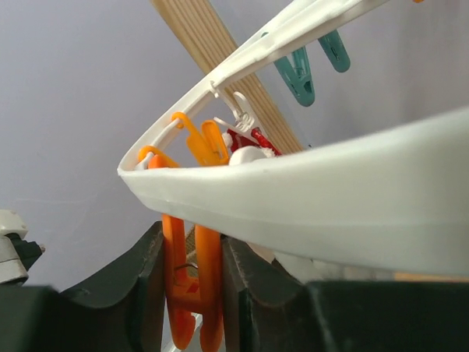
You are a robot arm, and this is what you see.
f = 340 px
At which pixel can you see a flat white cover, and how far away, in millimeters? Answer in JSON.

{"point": null, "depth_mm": null}

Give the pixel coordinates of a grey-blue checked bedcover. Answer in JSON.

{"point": null}

Give the pixel coordinates of an orange clip. Answer in JSON.

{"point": [188, 308]}

